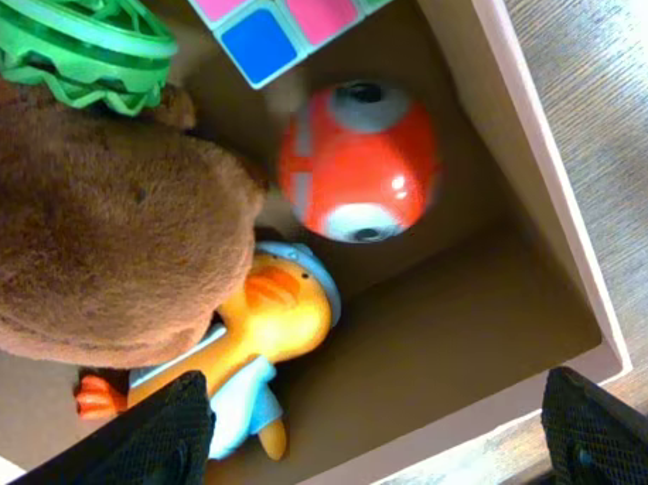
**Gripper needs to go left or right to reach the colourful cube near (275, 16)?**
Left

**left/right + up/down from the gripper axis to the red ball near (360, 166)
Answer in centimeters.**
0.7 cm left; 2.5 cm up

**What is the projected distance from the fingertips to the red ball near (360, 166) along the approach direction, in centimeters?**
7.5 cm

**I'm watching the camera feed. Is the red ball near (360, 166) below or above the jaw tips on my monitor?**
Above

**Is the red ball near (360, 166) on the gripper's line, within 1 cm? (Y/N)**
N

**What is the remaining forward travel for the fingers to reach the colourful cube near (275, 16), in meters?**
0.062 m

